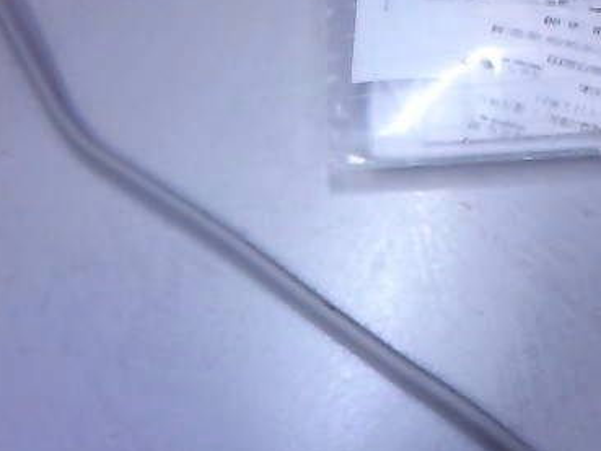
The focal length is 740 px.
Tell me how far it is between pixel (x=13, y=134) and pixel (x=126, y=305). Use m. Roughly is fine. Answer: Somewhere around 0.06 meters.
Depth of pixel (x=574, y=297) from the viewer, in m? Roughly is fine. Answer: Looks like 0.15 meters.
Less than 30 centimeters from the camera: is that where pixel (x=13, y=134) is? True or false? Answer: True.
